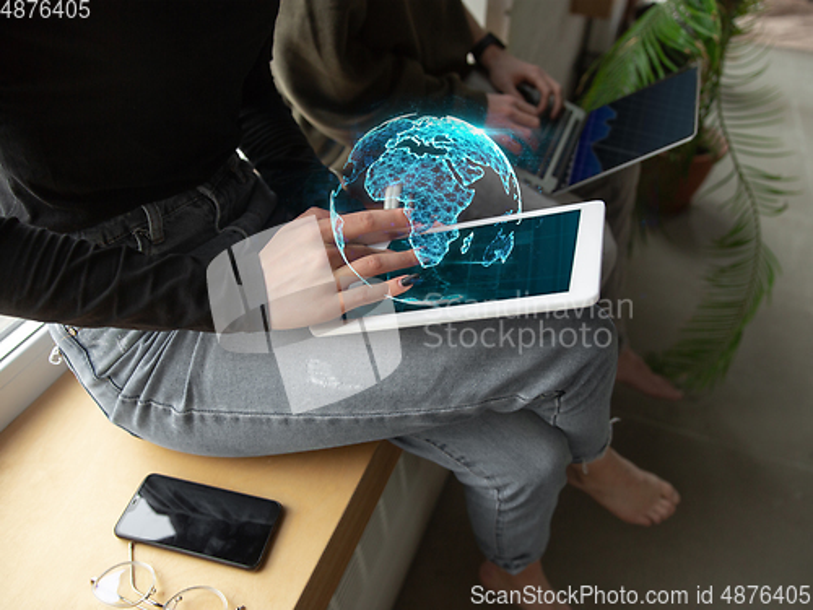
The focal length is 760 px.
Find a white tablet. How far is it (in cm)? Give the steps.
Location: (496, 270)
Edges: (311, 329), (600, 238)
Apparent size = √((600 − 311)² + (329 − 238)²) = 303 px
Physical size ≈ 24.1 cm
Distance from the camera = focal length × physical size / apparent size = 760 × 24.1 / 303 = 60.4 cm
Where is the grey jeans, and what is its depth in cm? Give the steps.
Location: (412, 409)
Edges: (51, 326), (607, 443)
Apparent size = √((607 − 51)² + (443 − 326)²) = 568 px
Physical size ≈ 53.2 cm
Distance from the camera = focal length × physical size / apparent size = 760 × 53.2 / 568 = 71.2 cm
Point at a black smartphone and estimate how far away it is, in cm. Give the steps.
Location: (200, 521)
Edges: (126, 508), (272, 532)
Apparent size = √((272 − 126)² + (532 − 508)²) = 148 px
Physical size ≈ 14.1 cm
Distance from the camera = focal length × physical size / apparent size = 760 × 14.1 / 148 = 72.4 cm
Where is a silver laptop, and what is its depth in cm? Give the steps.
Location: (610, 134)
Edges: (517, 173), (698, 98)
Apparent size = √((698 − 517)² + (173 − 98)²) = 196 px
Physical size ≈ 21.0 cm
Distance from the camera = focal length × physical size / apparent size = 760 × 21.0 / 196 = 81.4 cm
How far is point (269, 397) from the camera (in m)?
0.684
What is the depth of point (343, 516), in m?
0.729
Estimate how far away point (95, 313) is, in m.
0.628
